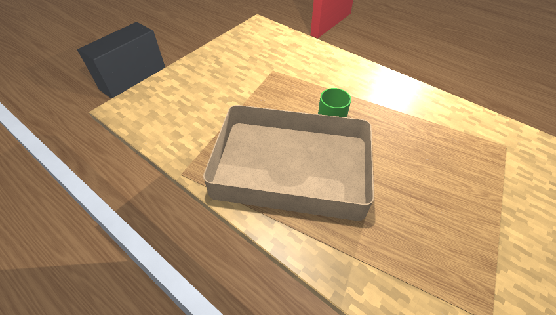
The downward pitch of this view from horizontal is 51°.
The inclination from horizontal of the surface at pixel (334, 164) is 0°.
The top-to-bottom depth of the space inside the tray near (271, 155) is 60 millimeters.
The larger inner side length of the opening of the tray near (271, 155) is 328 millimeters.
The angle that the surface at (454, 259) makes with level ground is 0°.
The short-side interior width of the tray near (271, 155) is 224 millimeters.
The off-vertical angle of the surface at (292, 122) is 0°.
